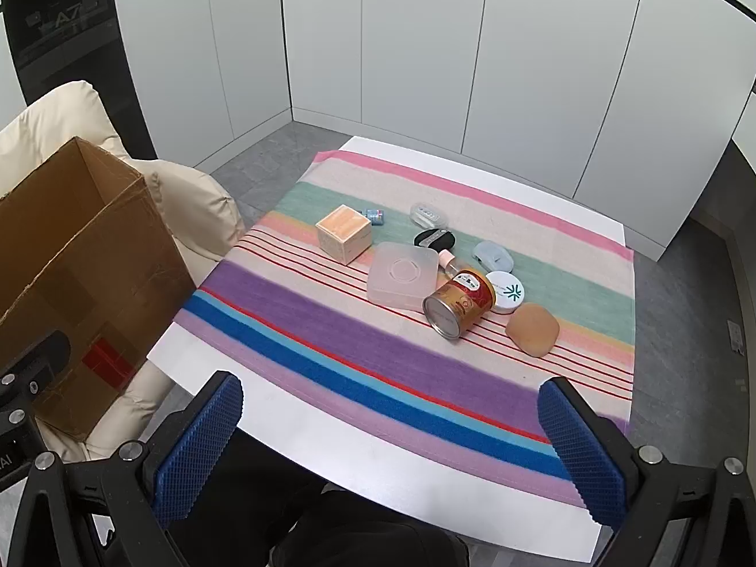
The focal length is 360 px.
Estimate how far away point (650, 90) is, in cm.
73.8
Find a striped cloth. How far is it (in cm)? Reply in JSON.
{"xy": [362, 349], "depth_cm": 37.4}
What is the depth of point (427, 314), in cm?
39.4
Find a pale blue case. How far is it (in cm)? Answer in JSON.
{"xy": [493, 255], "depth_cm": 44.8}
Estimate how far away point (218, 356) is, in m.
0.357
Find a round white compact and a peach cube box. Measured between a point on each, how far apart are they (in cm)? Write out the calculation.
Round white compact: pixel (507, 291), depth ≈ 41.0 cm
Peach cube box: pixel (343, 233), depth ≈ 42.1 cm
Gap in the image plane ≈ 20.8 cm
Depth gap = 42.1 − 41.0 = 1.1 cm
Total distance = √(gap in the image plane² + depth gap²) = √(20.8² + 1.1²) = 20.8 cm
